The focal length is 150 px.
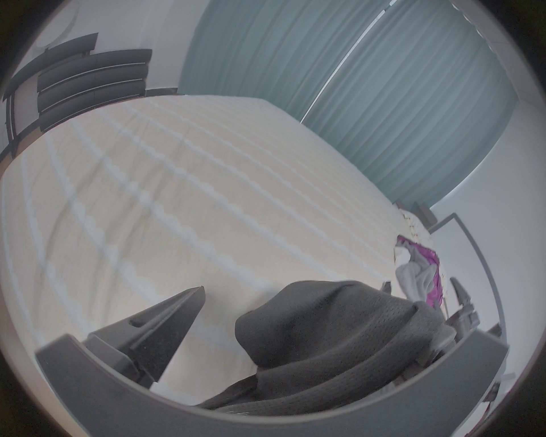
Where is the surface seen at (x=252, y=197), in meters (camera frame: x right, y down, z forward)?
(-0.035, -0.038, 0.257)

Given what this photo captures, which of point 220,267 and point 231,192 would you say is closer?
point 220,267

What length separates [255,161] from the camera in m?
0.330

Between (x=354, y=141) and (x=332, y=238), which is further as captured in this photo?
(x=354, y=141)

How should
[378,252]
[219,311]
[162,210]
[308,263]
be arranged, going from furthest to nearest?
1. [378,252]
2. [308,263]
3. [162,210]
4. [219,311]

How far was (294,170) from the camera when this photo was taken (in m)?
0.400

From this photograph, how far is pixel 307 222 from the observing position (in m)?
0.291

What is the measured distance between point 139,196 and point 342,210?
0.461 m

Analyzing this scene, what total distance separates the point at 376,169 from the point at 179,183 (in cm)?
163.0

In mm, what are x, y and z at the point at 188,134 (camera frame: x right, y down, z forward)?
(-187, -187, 274)

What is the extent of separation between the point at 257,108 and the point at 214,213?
0.750 metres

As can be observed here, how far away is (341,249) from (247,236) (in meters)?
0.210

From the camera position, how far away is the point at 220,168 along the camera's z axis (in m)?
0.258

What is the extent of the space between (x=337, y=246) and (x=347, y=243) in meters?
0.045

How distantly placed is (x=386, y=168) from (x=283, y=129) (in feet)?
3.997

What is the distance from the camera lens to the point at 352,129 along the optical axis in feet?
3.658

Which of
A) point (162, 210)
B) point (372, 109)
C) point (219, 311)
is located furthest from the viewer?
point (372, 109)

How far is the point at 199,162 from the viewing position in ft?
0.790

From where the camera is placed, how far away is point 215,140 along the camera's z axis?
305 millimetres

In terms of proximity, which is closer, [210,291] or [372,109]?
[210,291]

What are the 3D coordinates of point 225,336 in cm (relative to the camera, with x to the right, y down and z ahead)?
(-4.8, 12.1, 12.3)

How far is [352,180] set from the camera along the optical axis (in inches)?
27.47

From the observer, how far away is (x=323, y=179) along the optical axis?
472mm
